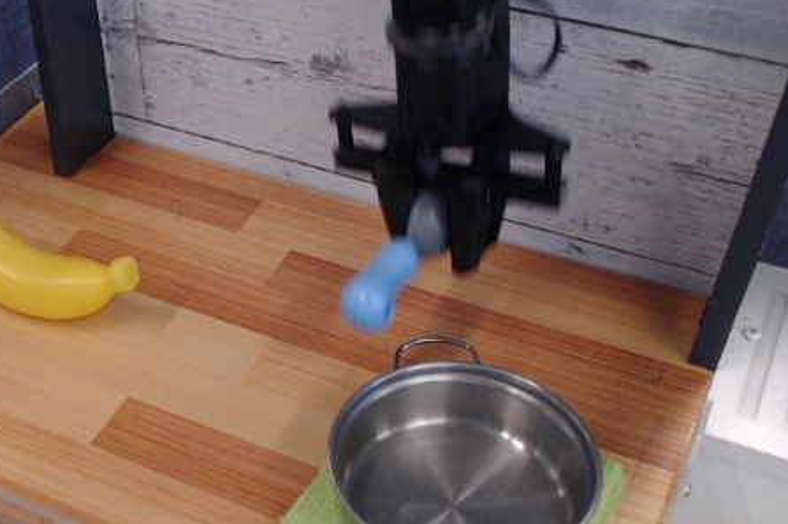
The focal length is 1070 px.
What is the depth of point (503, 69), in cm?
43.7
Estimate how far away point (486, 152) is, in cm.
42.1
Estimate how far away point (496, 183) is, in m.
0.43
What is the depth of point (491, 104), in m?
0.44
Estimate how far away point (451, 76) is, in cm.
40.4
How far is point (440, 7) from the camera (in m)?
0.39
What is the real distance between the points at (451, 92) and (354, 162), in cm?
6.9
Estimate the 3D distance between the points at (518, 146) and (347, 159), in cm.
8.1
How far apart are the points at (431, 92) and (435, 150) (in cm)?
2.5
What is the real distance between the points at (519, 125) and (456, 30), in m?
0.06
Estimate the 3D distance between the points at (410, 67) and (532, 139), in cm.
5.6
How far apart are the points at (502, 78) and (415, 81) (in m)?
0.05
